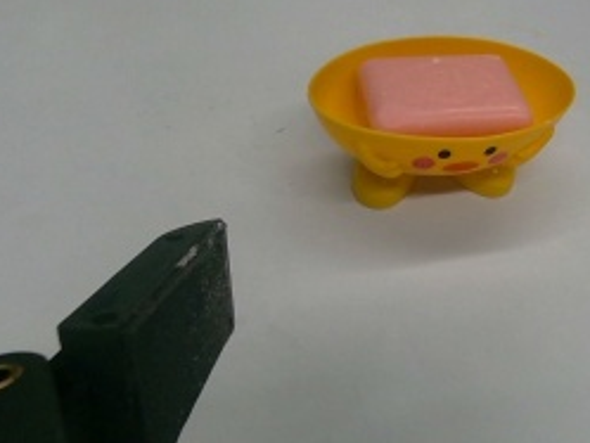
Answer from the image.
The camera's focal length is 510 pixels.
Which sits further from the lens, pixel (543, 259) or pixel (558, 145)?
[A] pixel (543, 259)
[B] pixel (558, 145)
[B] pixel (558, 145)
i need the depth for pixel (463, 290)
[A] 9.0 in
[B] 15.9 in
[C] 28.3 in
[A] 9.0 in
If I'm looking through this camera, how far away is pixel (375, 240)?
[A] 20.0 in
[B] 9.7 in
[C] 41.2 in
[D] 4.7 in
[B] 9.7 in
Need depth of pixel (138, 230) from the camera.
[A] 10.1 in
[B] 5.5 in
[A] 10.1 in
Which is closer to where the photo was taken from, pixel (586, 366) or pixel (276, 242)?
[A] pixel (276, 242)
[B] pixel (586, 366)
[B] pixel (586, 366)
